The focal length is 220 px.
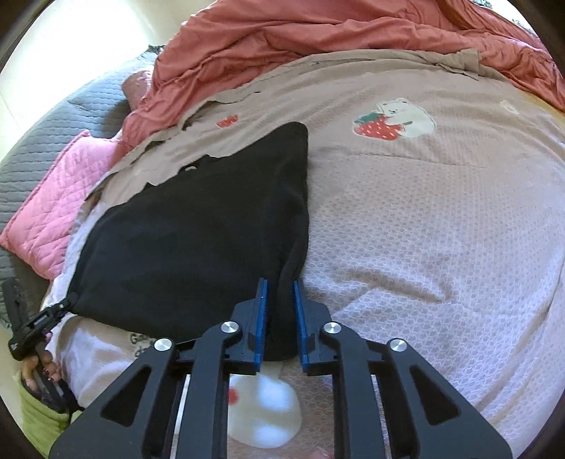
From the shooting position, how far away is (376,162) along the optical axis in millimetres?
168

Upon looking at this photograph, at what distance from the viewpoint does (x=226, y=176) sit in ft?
0.702

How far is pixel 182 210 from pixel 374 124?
0.746 feet

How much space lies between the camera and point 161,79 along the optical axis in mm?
502

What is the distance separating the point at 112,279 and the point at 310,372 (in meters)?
0.248

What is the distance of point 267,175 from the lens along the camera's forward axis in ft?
0.624

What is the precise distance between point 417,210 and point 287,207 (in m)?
0.094

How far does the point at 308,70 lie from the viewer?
0.361 m

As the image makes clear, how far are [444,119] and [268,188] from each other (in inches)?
8.19

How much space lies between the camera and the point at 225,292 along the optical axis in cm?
14.0

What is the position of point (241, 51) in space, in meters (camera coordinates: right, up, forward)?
(-0.101, 0.469, 0.410)

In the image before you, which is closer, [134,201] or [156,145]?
[134,201]

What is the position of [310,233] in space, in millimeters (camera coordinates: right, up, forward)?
(21, -1, 152)

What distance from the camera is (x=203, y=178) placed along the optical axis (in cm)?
23.3

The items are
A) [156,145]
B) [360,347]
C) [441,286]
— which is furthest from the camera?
[156,145]

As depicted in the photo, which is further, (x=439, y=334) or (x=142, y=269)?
(x=142, y=269)

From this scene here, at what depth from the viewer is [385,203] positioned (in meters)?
0.141
